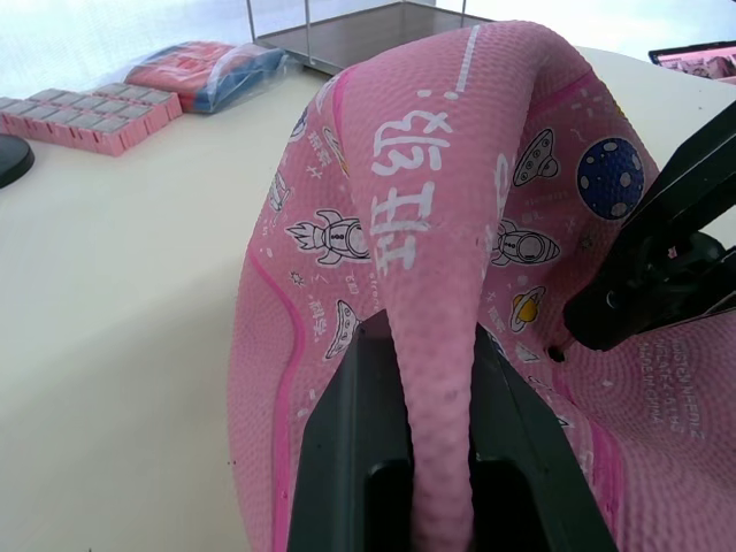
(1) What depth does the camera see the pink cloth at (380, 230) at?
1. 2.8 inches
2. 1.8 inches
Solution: 1
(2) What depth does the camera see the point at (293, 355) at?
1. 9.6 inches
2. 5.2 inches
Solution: 2
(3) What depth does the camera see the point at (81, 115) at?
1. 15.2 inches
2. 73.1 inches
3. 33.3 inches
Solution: 1
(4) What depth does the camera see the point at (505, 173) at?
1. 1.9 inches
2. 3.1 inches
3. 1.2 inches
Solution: 2
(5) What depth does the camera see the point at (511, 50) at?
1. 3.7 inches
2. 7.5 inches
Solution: 1
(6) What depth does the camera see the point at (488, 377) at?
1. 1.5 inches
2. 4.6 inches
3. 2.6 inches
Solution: 3
